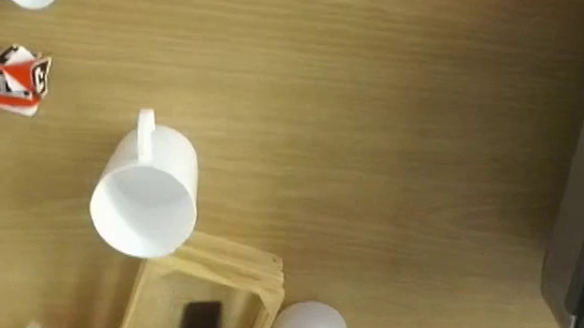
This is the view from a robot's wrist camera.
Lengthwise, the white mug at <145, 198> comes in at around 100 millimeters.
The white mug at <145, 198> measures 69 millimeters across.
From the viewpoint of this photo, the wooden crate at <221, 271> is 601 millimeters away.
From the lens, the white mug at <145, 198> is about 547 millimeters away.
